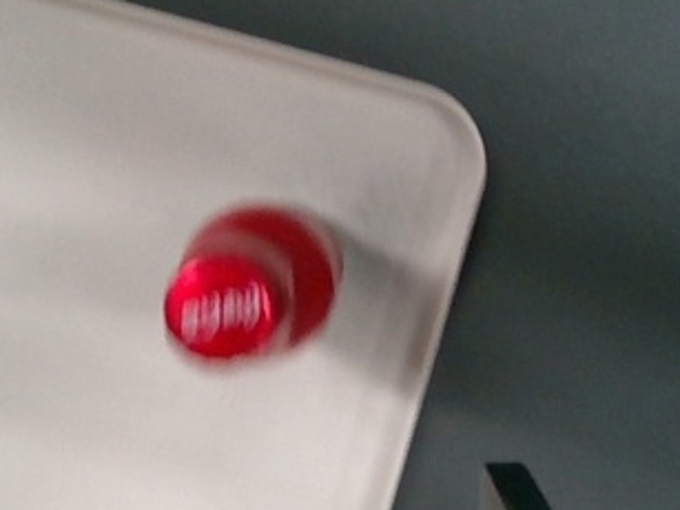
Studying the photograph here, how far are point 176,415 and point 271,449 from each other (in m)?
0.045

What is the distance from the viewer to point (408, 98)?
378 mm

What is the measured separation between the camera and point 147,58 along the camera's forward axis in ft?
1.235

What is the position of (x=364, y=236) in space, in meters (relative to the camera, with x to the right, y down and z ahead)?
(0.010, -0.009, 0.381)

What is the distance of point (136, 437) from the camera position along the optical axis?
385 mm

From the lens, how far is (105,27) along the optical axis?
37.5 centimetres

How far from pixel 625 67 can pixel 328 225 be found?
0.148 metres

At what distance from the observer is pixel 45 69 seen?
376 millimetres

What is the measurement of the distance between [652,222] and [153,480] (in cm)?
24.8

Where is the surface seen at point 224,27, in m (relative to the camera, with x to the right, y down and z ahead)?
(-0.052, -0.103, 0.376)

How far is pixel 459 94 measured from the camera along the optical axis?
37.9 centimetres

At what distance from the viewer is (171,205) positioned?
380mm

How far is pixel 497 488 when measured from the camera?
134 mm

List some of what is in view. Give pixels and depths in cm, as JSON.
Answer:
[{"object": "coke bottle", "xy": [249, 289], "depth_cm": 19.7}]

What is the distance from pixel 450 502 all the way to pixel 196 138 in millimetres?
196
